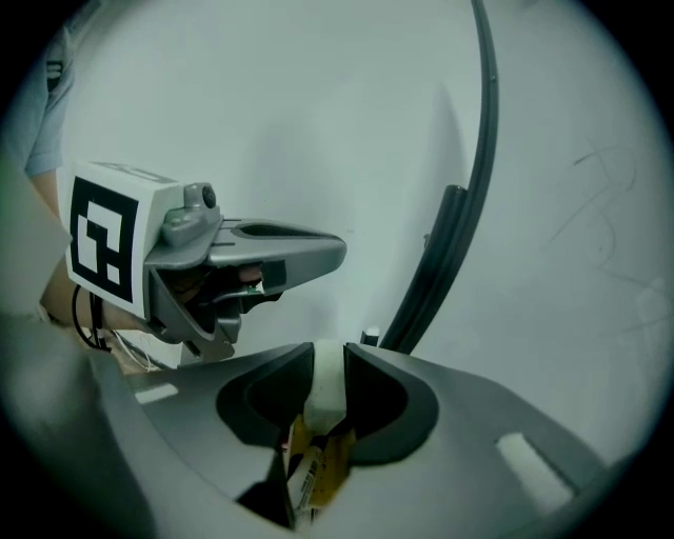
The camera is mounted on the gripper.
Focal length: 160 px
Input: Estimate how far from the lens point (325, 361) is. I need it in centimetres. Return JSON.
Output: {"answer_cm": 10.3}
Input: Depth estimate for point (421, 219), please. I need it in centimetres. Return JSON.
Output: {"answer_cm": 34.7}
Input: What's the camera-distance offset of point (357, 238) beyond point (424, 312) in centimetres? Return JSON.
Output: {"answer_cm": 22.8}
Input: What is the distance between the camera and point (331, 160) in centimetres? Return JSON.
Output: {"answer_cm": 30.1}
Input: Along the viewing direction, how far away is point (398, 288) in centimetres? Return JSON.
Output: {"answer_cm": 41.3}
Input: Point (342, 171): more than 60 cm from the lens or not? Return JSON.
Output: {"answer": false}
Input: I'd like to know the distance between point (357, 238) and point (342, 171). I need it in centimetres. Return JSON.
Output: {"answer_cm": 15.4}
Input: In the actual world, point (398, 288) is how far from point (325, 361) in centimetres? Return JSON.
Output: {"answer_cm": 35.6}
